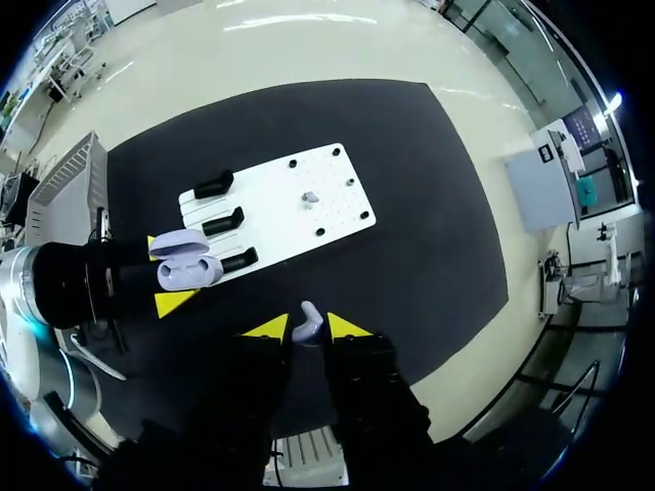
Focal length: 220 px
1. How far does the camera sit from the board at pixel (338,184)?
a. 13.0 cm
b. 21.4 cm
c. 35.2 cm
c.
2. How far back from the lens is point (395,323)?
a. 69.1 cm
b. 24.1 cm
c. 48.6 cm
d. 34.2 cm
d.
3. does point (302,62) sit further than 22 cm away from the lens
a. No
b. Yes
b.
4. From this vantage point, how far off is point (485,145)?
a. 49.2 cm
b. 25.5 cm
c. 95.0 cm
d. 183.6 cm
a.
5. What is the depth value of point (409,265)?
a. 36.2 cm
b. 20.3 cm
a.
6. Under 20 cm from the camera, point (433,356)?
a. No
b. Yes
a.
